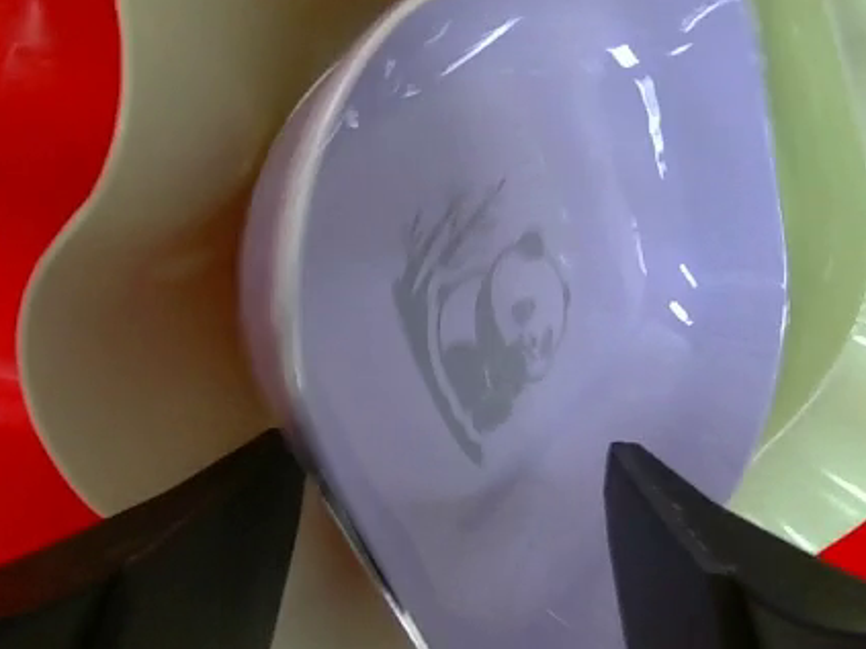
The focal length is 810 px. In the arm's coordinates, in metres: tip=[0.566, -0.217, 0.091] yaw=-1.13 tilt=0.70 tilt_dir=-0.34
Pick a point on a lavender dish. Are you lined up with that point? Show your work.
Lavender dish: at (543, 273)
Where the gripper would land if it went straight down: (416, 422)
Gap right in the picture ≈ 0.038 m
Gap up in the picture ≈ 0.021 m
Picture right, in the arm's axes = (cos(yaw), sin(yaw)) = (cos(-1.13), sin(-1.13)) = (0.427, -0.904)
Picture up, in the arm's axes = (-sin(yaw), cos(yaw)) = (0.904, 0.427)
Move = gap right × picture right + gap up × picture up = 0.038 × (0.427, -0.904) + 0.021 × (0.904, 0.427) = (0.035, -0.025) m
New position = tip + move = (0.566, -0.217) + (0.035, -0.025) = (0.601, -0.242) m
Length of the move = √(0.035² + (-0.025)²) = 0.043 m
Lined up (within 0.02 m)? 0.043 ≥ 0.02, so no
